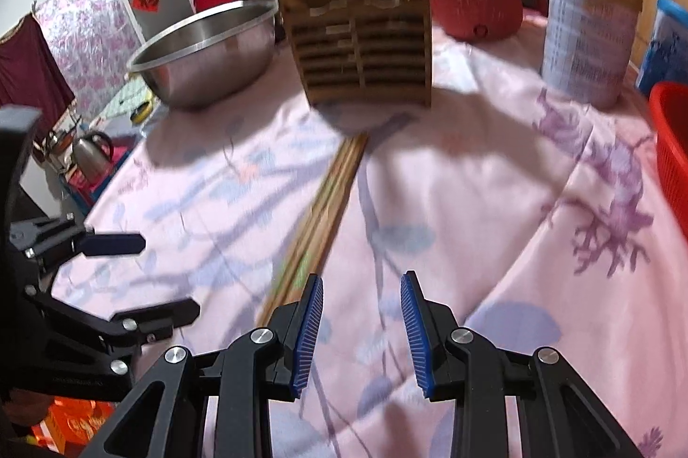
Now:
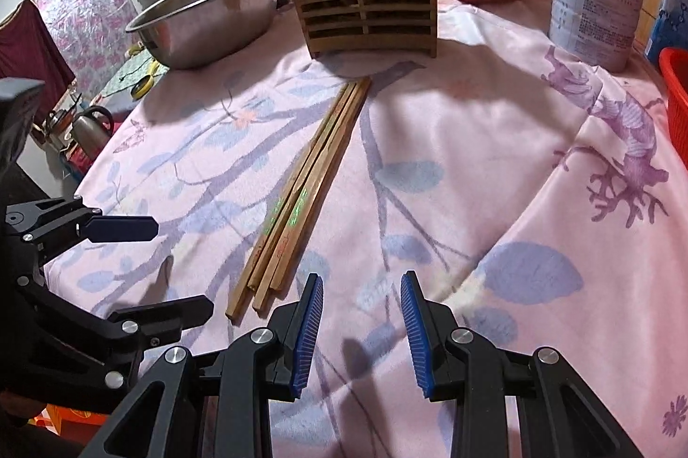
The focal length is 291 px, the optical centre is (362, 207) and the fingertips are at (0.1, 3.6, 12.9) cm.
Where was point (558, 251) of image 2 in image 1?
[539, 307]
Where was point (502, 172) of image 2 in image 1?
[490, 232]
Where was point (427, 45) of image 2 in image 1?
[422, 96]
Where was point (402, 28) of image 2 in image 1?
[397, 81]
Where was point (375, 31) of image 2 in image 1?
[371, 84]
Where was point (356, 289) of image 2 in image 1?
[356, 346]
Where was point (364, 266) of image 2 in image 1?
[363, 326]
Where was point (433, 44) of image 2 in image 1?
[428, 95]
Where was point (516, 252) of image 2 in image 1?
[500, 311]
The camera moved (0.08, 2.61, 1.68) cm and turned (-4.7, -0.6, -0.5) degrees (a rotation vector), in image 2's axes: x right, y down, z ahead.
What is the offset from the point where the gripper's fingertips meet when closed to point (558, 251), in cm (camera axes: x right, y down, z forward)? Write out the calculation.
Same point in image 1: (539, 307)
Lens distortion: too large to triangulate
Depth by eye ≈ 13.8 cm
Right of the camera ≈ 11.2 cm
Down from the camera ≈ 2.5 cm
Offset = (right, down, depth) − fingertips = (11.2, 2.5, 13.8) − (0.1, 3.6, 12.9) = (11.1, -1.1, 0.9) cm
If I closed now, would that point be between the fingertips? no
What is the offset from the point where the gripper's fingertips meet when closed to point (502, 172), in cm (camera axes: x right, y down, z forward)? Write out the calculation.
Same point in image 1: (490, 232)
Lens distortion: too large to triangulate
Depth by eye ≈ 17.4 cm
Right of the camera ≈ 9.2 cm
Down from the camera ≈ -2.3 cm
Offset = (right, down, depth) − fingertips = (9.2, -2.3, 17.4) − (0.1, 3.6, 12.9) = (9.1, -5.9, 4.5) cm
If I closed now, would that point be between the fingertips? no
